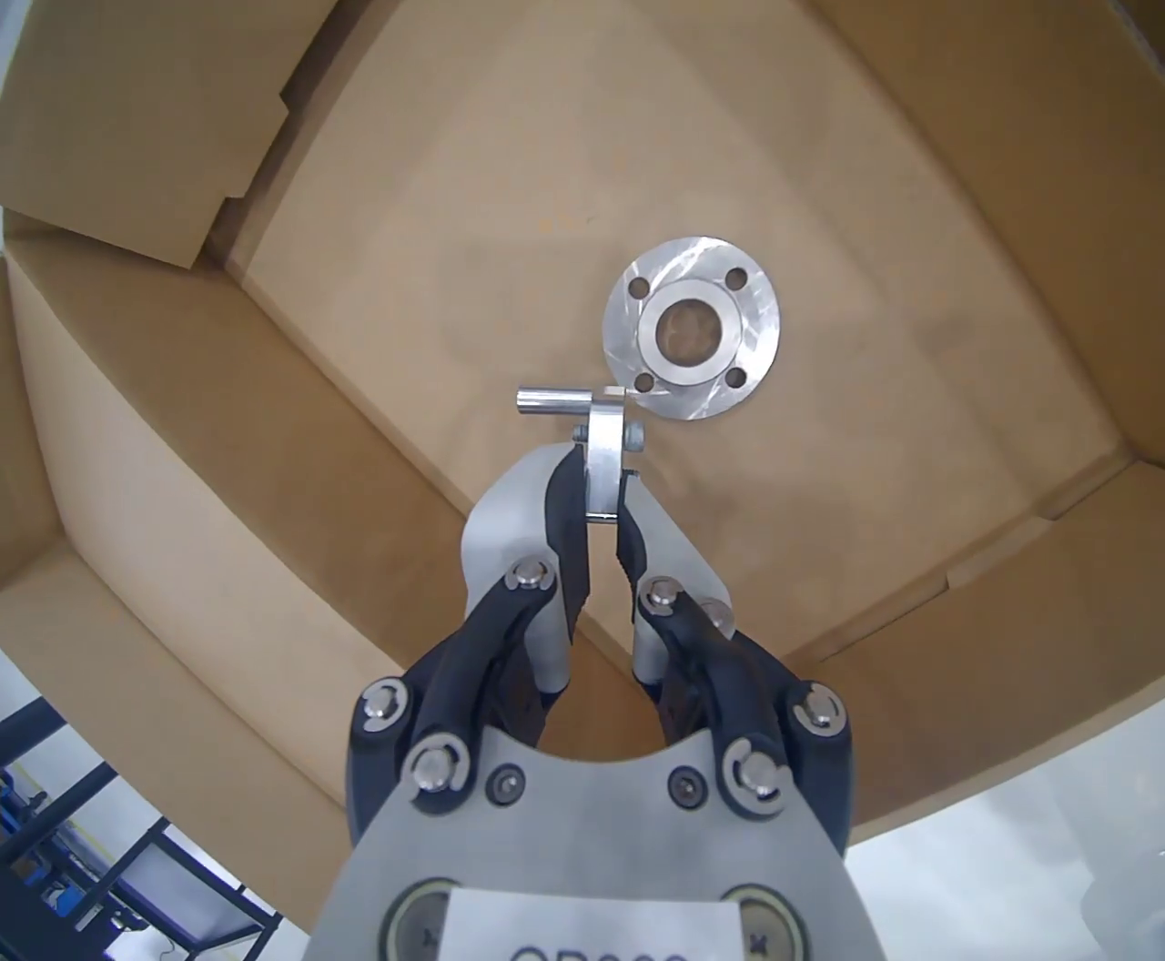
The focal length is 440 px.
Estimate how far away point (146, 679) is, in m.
0.24
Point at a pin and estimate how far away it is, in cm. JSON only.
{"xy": [594, 429], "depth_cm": 12.7}
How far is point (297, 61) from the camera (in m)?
0.14
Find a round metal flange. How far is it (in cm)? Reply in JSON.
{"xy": [691, 328], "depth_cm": 14.8}
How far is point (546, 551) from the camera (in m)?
0.10
